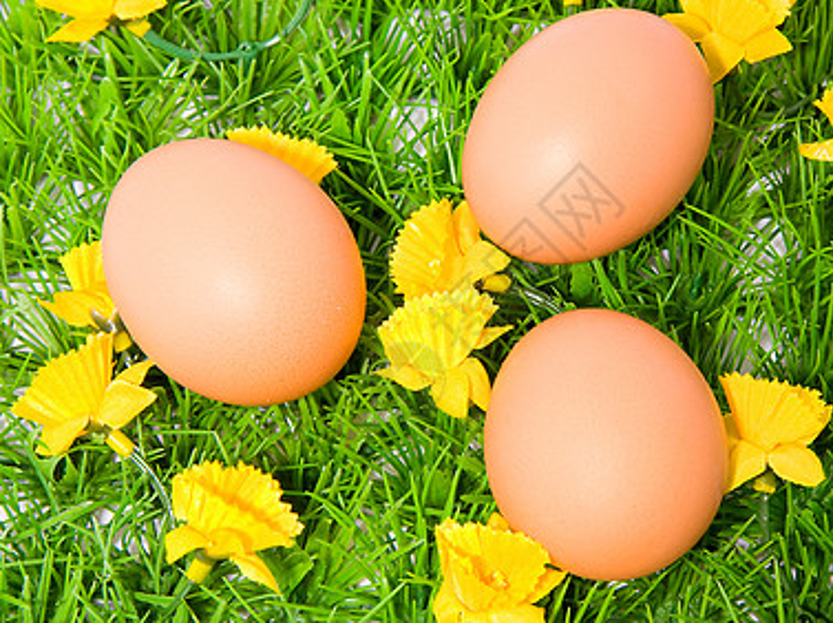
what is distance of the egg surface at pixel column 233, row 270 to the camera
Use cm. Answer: Roughly 33.7 cm.
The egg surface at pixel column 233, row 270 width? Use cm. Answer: Roughly 4.5 cm.
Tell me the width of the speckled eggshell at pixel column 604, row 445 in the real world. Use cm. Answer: Roughly 4.4 cm.
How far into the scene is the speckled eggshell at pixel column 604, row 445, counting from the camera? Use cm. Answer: Roughly 32.5 cm.
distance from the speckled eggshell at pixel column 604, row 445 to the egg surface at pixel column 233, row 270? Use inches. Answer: Roughly 3.0 in.
